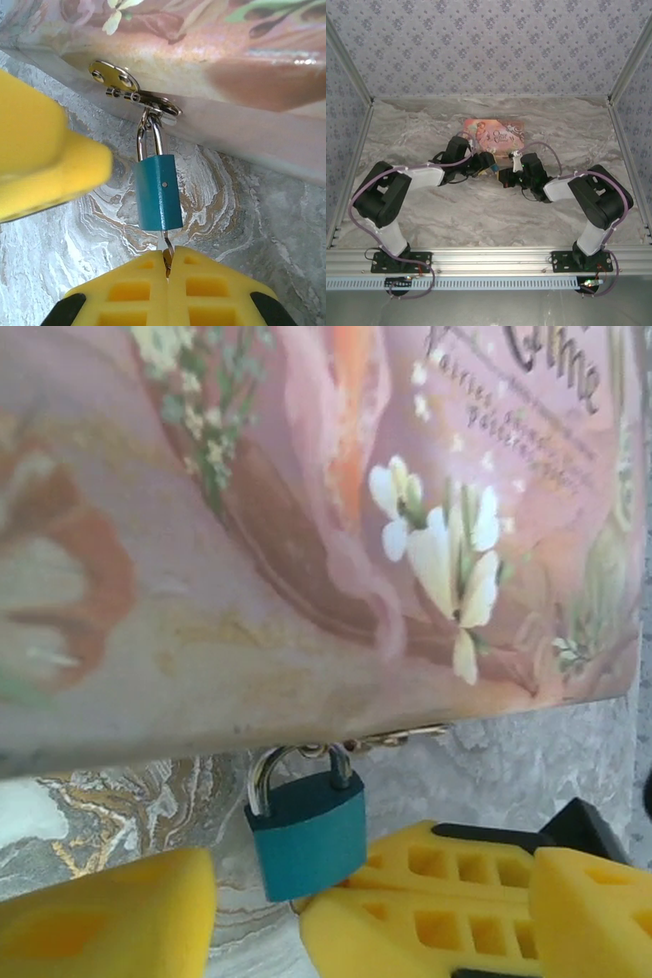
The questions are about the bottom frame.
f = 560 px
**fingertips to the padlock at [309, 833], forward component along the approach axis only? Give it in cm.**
1.8

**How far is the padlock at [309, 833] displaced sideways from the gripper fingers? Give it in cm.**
1.2 to the left

